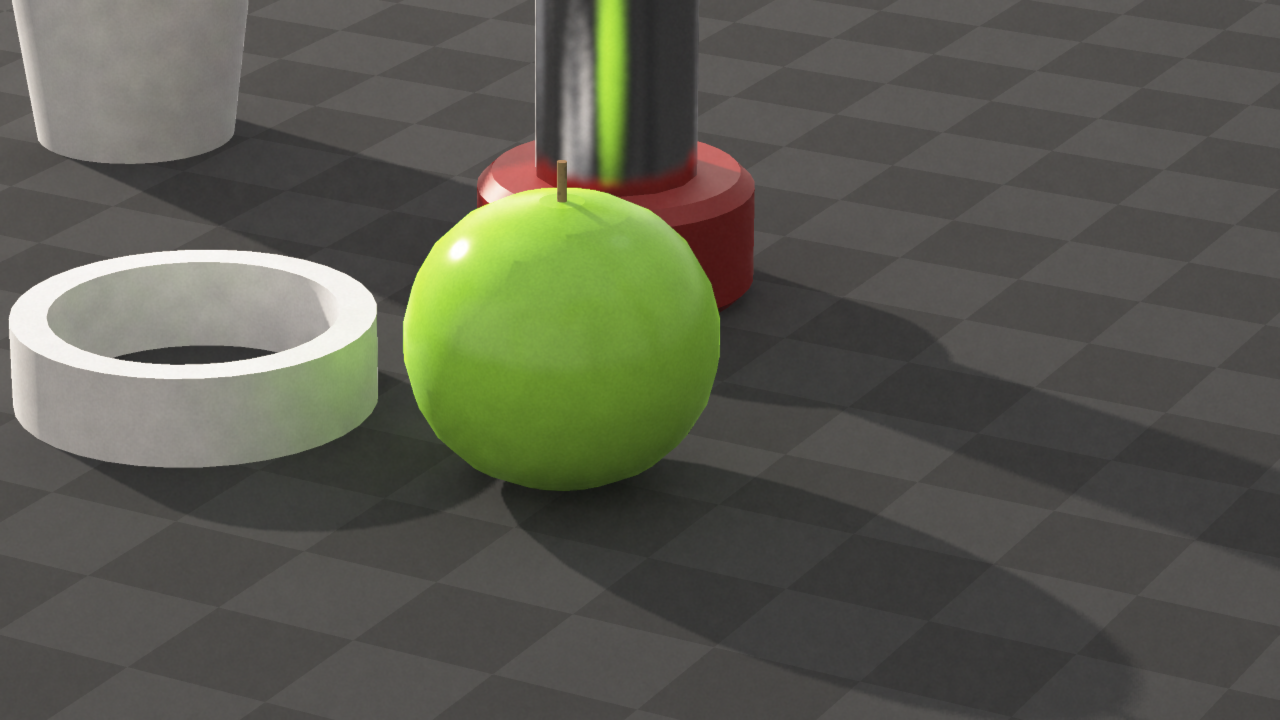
Work out how far the spot at (525, 13) is from the camera's viewpoint. [cm] Answer in a sentence.

Along the camera's viewing axis, the spot at (525, 13) is 143.3 centimeters out.

Give the 3D distance separating the spot at (525, 13) and the spot at (911, 522). [cm] Answer in a sentence.

As the crow flies, the spot at (525, 13) to the spot at (911, 522) is 44.5 centimeters.

Which sits closer to the camera, the spot at (602, 108) or the spot at (922, 639), in this frame? Answer in a sentence.

Between the spot at (602, 108) and the spot at (922, 639), the lens is nearest to the spot at (922, 639).

